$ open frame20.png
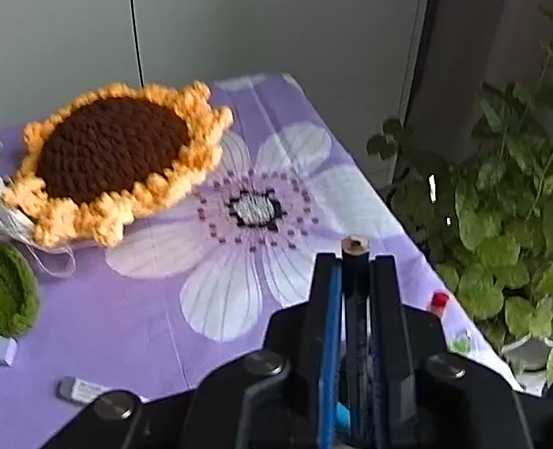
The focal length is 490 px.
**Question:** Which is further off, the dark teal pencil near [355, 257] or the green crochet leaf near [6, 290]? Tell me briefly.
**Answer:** My answer is the green crochet leaf.

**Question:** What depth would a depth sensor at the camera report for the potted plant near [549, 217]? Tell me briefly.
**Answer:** The camera is 586 mm from the potted plant near [549, 217].

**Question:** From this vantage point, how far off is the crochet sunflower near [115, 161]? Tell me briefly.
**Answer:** 355 mm.

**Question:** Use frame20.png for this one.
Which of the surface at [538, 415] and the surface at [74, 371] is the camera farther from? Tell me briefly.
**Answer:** The surface at [74, 371] sits farther back.

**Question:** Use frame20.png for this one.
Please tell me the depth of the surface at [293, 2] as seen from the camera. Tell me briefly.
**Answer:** That's 728 mm.

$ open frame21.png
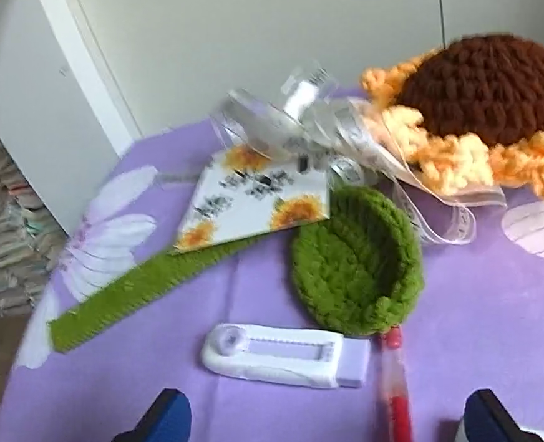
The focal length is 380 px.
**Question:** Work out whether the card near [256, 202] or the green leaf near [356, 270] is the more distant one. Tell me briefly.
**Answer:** The card is further.

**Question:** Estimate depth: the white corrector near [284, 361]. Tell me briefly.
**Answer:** It's about 156 mm away.

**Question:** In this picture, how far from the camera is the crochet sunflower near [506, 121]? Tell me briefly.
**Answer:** The crochet sunflower near [506, 121] sits about 165 mm away.

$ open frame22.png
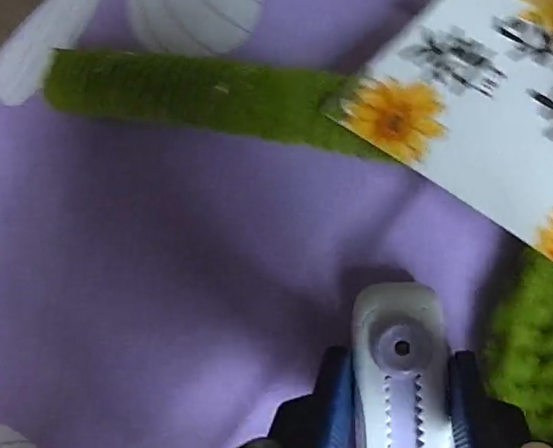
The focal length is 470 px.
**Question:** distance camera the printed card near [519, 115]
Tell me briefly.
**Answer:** I'd estimate 105 mm.

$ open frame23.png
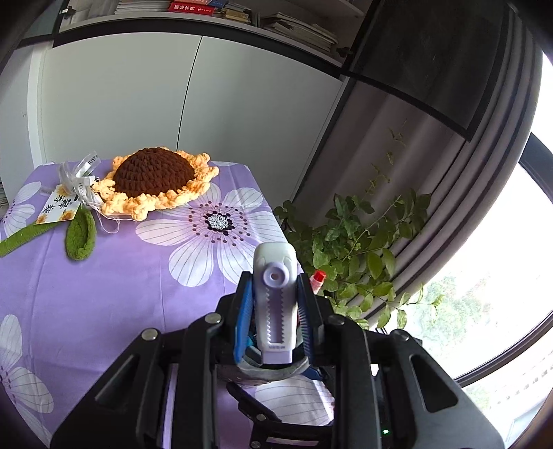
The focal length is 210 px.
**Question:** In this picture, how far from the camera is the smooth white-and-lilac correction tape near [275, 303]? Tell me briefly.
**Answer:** Roughly 113 mm.

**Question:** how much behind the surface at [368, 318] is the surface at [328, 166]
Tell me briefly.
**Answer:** The surface at [328, 166] is farther by 155 mm.

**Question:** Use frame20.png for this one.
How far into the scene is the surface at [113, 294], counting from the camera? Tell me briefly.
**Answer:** About 360 mm.

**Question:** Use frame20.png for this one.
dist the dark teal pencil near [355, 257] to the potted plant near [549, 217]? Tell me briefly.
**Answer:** Looks like 580 mm.

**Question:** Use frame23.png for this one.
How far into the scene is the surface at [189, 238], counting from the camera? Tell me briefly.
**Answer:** Roughly 292 mm from the viewpoint.

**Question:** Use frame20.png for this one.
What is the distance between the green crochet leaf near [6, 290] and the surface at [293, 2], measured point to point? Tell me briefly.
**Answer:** Around 617 mm, point to point.

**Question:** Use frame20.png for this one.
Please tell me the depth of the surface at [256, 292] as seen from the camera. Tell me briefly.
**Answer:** Estimated at 365 mm.

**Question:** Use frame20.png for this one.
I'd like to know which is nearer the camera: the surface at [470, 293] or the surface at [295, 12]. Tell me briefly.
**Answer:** That's the surface at [470, 293].

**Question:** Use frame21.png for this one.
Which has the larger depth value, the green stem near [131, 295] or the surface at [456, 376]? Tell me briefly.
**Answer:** The green stem near [131, 295] is the more distant one.

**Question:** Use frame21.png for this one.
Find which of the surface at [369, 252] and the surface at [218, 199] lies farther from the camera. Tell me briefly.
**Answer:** The surface at [218, 199] is further away.

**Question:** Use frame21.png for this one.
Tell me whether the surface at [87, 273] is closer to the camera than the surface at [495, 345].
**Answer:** No

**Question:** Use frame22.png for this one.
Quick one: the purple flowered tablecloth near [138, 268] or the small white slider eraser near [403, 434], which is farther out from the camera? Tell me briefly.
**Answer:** I'd go with the purple flowered tablecloth.

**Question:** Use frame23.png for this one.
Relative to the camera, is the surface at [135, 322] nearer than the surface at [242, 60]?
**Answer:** Yes

